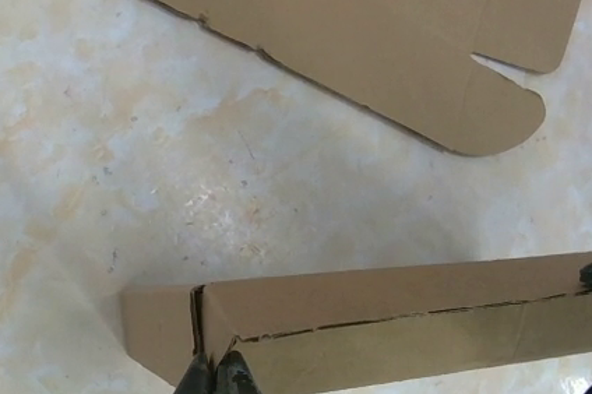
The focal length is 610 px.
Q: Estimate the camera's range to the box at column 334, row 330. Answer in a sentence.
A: The box at column 334, row 330 sits about 6.1 inches away.
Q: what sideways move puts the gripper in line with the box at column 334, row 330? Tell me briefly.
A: About 1.2 inches right.
